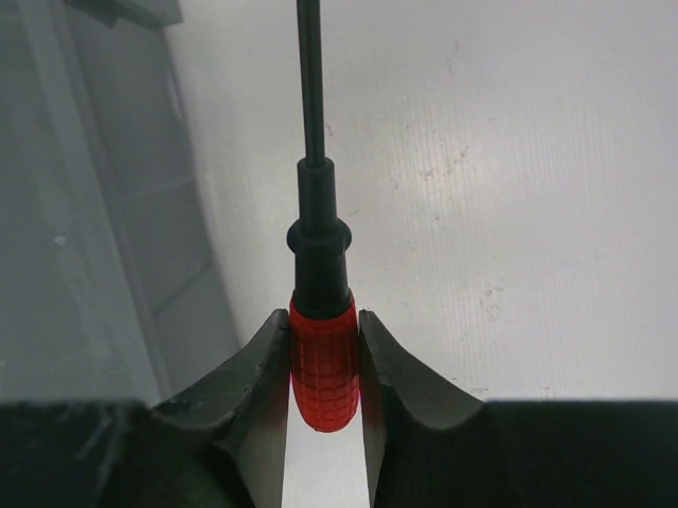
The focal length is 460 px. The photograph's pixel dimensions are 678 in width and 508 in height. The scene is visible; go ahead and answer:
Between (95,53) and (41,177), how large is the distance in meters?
0.194

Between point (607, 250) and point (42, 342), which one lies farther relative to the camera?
point (42, 342)

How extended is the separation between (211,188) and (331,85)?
125 millimetres

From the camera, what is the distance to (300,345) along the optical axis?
13.1 centimetres

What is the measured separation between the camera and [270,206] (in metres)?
0.371

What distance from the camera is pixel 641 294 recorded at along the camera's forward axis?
379 mm

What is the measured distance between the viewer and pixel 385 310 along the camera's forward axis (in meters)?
0.392

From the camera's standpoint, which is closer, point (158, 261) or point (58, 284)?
point (158, 261)

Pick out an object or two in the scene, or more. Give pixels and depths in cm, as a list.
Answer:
- screwdriver [322,361]: 13.2 cm

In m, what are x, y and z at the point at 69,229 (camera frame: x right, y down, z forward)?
(-0.229, -0.021, 0.381)

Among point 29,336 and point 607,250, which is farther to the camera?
point 29,336

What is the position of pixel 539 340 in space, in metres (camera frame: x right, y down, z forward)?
(0.172, 0.074, 0.393)

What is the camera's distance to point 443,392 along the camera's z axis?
7.9cm

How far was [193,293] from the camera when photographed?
317mm

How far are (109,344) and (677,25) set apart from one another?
1.704 feet

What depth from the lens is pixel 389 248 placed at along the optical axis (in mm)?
377

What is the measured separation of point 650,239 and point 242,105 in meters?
0.341

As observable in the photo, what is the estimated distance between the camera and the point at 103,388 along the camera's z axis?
1.387 feet
